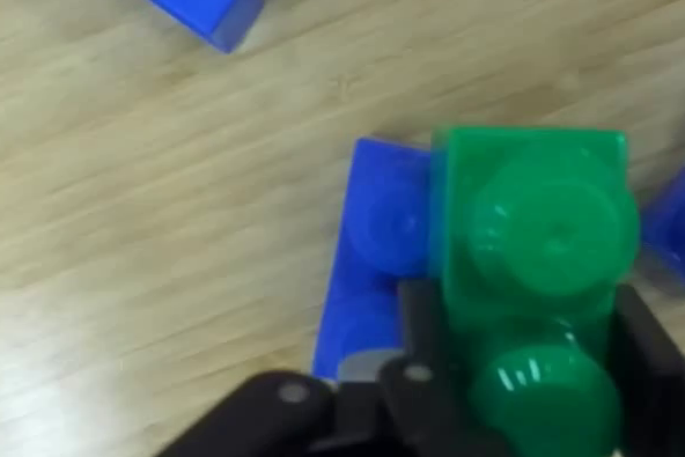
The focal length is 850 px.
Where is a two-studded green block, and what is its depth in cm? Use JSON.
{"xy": [531, 198], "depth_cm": 14.2}
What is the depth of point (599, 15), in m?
0.237
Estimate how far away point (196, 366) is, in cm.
26.1
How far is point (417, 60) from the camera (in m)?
0.243
